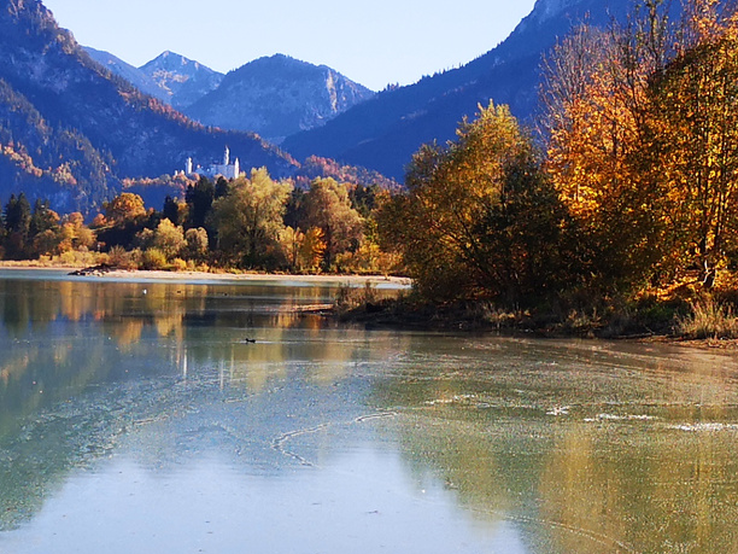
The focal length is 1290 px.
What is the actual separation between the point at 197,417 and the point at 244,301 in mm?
36369

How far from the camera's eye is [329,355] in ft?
79.2

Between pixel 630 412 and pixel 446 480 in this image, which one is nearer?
pixel 446 480

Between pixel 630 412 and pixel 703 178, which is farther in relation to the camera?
pixel 703 178

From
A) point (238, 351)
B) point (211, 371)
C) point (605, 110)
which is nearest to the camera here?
point (211, 371)

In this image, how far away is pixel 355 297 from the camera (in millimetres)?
44663

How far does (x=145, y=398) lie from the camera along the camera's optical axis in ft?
54.1

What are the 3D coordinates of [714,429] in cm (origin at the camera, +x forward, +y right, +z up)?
(1406, 360, -162)

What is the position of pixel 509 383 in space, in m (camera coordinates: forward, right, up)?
(19.02, 1.98, -1.55)

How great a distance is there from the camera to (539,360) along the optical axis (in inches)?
916

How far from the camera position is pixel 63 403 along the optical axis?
51.9 feet

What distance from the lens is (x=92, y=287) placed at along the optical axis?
6509 cm

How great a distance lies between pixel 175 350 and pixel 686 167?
12227mm

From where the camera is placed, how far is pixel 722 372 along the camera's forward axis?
20.9 metres

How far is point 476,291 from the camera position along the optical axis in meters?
35.5

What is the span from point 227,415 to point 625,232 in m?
17.6

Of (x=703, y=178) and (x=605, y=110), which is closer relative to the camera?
(x=703, y=178)

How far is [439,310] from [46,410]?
21674 millimetres

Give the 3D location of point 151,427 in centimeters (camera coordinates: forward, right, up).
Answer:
(1375, -237, -163)

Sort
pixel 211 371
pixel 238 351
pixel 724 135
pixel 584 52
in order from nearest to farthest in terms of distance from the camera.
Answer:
pixel 211 371
pixel 238 351
pixel 724 135
pixel 584 52

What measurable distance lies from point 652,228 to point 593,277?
2655mm

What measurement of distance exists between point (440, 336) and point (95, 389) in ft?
46.6

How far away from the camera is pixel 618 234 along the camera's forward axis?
30834 mm
